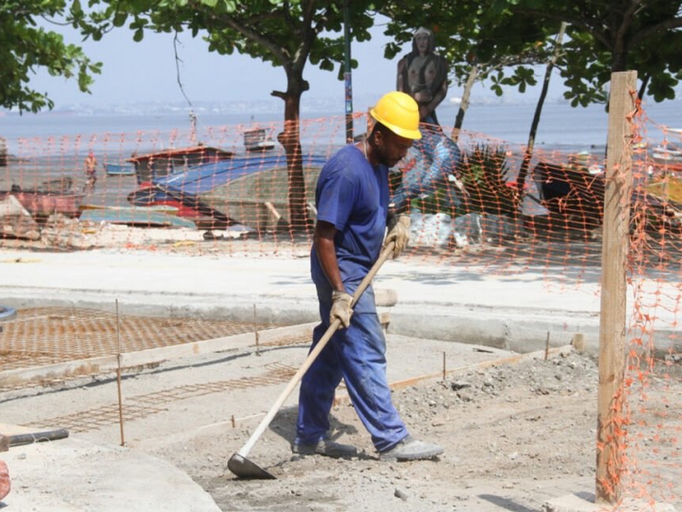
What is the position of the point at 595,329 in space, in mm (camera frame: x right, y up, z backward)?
(1858, -535, -15594)

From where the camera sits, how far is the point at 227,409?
43.5 feet

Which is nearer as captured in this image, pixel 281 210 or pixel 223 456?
pixel 223 456

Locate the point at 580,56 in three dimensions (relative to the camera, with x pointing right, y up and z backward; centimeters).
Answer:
(354, 296, -3164)

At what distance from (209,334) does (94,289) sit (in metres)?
3.32

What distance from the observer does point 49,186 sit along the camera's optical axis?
1686 inches

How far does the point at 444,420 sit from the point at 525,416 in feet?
1.59

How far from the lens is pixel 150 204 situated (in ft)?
124

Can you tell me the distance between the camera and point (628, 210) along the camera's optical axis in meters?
8.38

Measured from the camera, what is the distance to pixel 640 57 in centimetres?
2633

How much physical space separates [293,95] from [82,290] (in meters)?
10.3

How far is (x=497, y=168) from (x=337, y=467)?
16.9 m

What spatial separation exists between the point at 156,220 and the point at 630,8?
48.6ft

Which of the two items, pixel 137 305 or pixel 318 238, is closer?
pixel 318 238

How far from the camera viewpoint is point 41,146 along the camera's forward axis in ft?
113

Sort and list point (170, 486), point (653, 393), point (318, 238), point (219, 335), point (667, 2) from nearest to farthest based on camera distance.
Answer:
point (170, 486) → point (318, 238) → point (653, 393) → point (219, 335) → point (667, 2)

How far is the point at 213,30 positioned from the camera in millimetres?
30541

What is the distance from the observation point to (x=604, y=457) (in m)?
8.48

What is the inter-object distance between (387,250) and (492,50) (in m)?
16.6

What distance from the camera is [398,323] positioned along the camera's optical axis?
1719 cm

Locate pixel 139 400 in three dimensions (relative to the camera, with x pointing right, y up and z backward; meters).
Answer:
(-1.31, -0.94, -13.82)

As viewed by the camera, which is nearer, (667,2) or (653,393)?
(653,393)

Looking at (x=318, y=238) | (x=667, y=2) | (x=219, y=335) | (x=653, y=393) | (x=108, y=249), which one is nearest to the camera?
(x=318, y=238)
